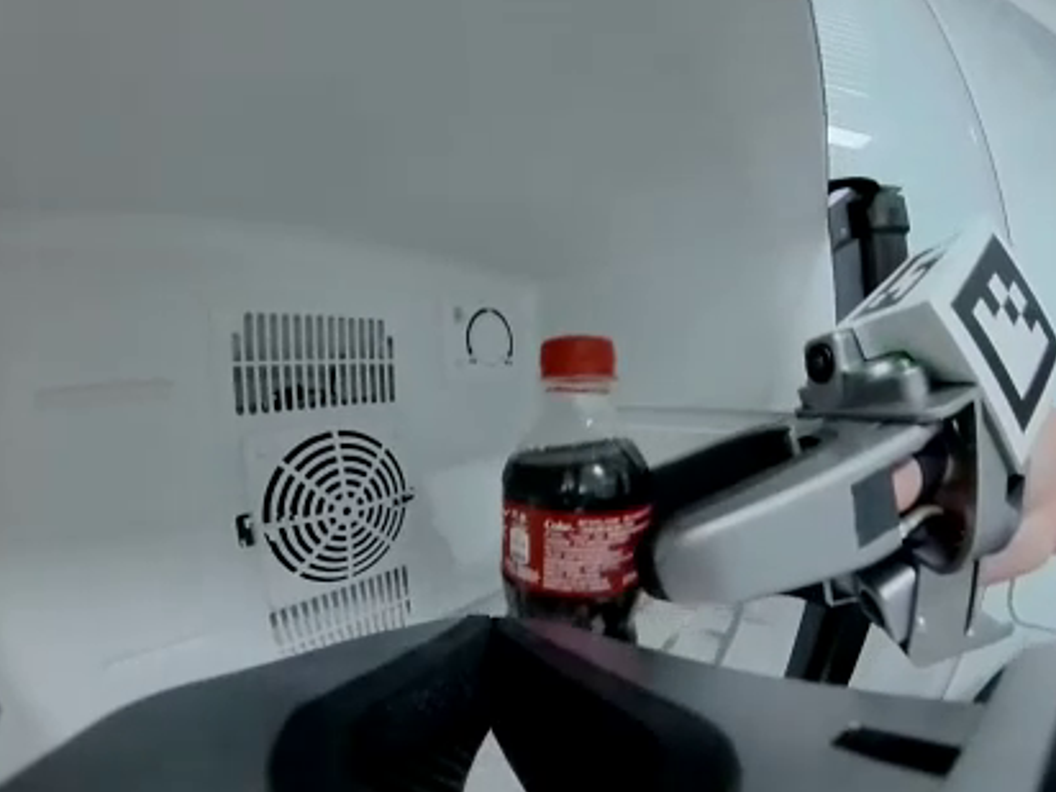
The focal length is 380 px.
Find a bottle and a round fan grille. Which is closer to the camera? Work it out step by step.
Bottle: at (577, 508), depth ≈ 10.2 cm
Round fan grille: at (339, 495), depth ≈ 19.7 cm
Depths: 10.2 < 19.7
Answer: bottle
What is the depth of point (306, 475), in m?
0.183
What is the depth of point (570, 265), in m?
0.267
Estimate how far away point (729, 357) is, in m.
0.216
